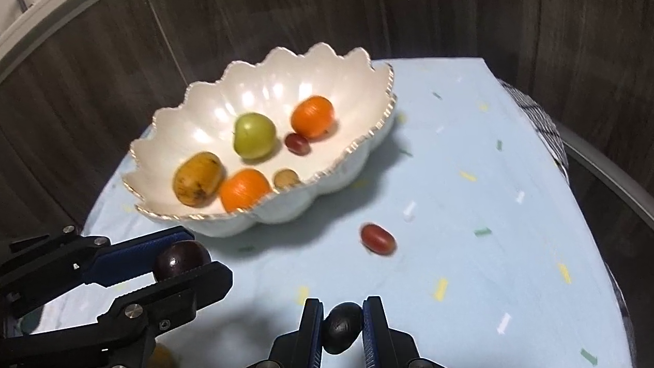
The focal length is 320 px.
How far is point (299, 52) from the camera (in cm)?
57.1
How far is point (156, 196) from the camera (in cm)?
26.8
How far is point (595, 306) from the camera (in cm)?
16.1
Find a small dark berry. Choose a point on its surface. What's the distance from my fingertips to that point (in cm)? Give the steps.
Where the fingertips would meet: pixel (344, 311), depth ≈ 12.9 cm
Small dark berry: pixel (341, 327), depth ≈ 11.8 cm
Forward = object depth − fingertip depth = 11.8 − 12.9 = -1.1 cm
Right of the fingertips ≈ -0.1 cm
Down from the fingertips ≈ 0.3 cm
Distance = √(forward² + right² + down²) = √((-1.1)² + (-0.1)² + 0.3²) = 1.1 cm
